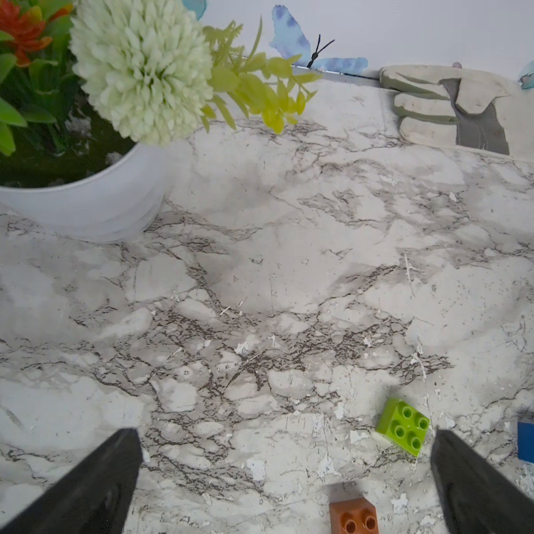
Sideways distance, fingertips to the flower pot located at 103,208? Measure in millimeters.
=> 112 mm left
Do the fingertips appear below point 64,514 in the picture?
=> no
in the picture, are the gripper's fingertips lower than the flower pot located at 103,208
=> yes
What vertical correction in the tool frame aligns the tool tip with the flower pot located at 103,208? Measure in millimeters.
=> 36 mm up
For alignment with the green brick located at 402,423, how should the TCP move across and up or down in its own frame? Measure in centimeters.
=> 10.1 cm right and 13.0 cm down
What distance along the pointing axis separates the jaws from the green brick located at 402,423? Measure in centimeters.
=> 10.7 cm
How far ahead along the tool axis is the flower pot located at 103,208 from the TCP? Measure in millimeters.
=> 123 mm
